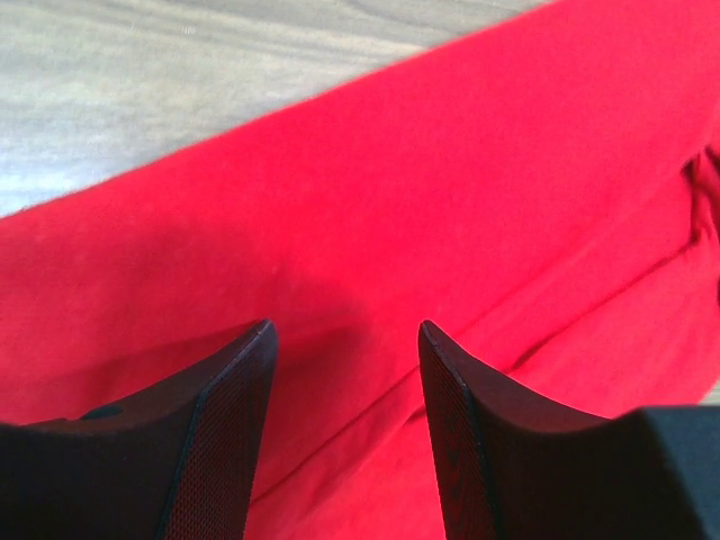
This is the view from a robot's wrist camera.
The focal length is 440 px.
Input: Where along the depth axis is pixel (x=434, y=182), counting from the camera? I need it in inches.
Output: Close to 7.0 inches.
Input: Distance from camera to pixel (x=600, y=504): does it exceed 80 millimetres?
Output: No
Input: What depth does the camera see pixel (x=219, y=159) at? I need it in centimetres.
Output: Its depth is about 14.1 centimetres.
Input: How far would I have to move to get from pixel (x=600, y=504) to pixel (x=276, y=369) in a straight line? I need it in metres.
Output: ~0.120 metres
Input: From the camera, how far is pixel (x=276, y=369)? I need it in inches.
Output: 5.9 inches from the camera.
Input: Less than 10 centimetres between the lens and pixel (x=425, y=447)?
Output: No
